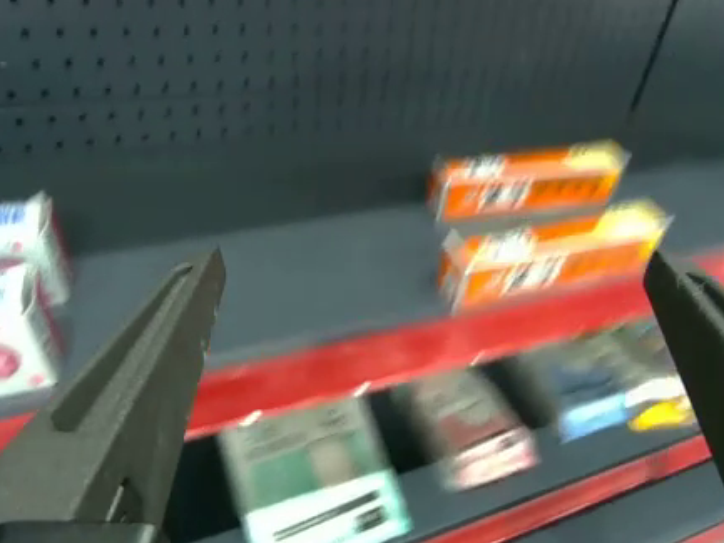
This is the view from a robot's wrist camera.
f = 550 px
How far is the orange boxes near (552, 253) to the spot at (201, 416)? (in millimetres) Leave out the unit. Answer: 270
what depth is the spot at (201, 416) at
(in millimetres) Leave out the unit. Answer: 354
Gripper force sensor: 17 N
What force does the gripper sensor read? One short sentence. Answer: The gripper force sensor reads 17 N.
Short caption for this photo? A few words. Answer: Gripper facing shelves of packaged goods
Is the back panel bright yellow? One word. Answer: No
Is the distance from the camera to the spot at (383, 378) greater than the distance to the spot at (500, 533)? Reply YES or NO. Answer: NO
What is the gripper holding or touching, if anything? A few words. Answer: Nothing, it's open and empty
